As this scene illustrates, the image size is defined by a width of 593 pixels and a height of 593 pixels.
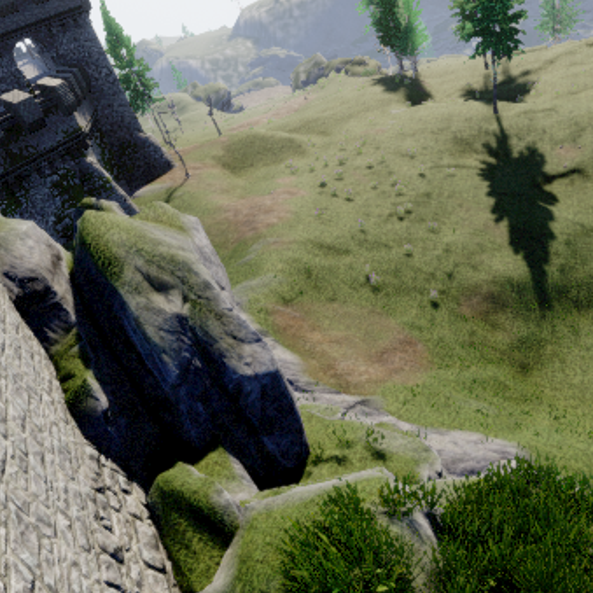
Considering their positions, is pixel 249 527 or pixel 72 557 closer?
pixel 72 557

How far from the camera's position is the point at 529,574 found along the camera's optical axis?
7025 mm

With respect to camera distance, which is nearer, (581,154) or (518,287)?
(518,287)

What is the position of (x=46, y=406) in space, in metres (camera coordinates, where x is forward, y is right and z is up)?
(10.43, -4.48, -2.05)

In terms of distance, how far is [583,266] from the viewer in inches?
1254

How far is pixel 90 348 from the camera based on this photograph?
1322cm

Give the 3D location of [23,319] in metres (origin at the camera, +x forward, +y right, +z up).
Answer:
(12.73, -5.84, -0.57)

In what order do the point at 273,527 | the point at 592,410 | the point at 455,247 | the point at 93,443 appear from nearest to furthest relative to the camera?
the point at 273,527 → the point at 93,443 → the point at 592,410 → the point at 455,247

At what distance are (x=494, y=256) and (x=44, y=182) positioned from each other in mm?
29634

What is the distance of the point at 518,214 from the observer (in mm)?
36294

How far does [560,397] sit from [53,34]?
4428cm

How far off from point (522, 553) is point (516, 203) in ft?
111

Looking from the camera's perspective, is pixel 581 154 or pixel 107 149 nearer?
pixel 581 154

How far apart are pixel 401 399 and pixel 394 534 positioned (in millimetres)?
14924

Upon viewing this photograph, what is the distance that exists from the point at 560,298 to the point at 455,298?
19.8ft

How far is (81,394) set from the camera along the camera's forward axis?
39.0 feet

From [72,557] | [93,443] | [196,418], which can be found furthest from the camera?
[196,418]

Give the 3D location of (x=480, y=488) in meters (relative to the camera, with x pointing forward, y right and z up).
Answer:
(9.84, 3.45, -3.60)

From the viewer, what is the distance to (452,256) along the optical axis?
110ft

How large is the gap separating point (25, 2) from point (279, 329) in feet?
112

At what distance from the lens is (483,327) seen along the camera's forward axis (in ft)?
96.6

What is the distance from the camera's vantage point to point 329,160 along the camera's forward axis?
4710cm

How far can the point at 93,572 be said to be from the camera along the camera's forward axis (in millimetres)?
7725
